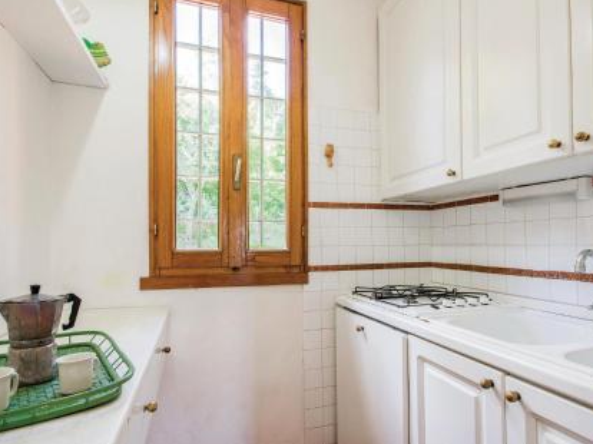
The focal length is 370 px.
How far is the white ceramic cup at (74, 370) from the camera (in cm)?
67.2
